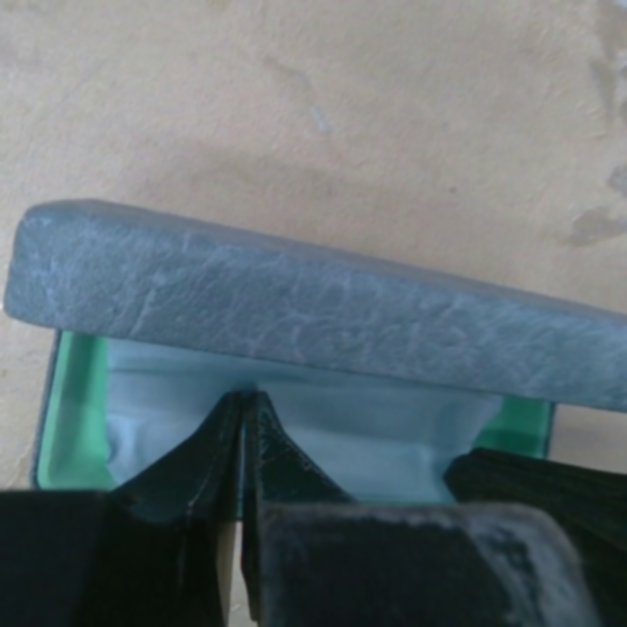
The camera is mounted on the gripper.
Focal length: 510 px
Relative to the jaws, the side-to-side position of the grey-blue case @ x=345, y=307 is 1.9 cm to the right.
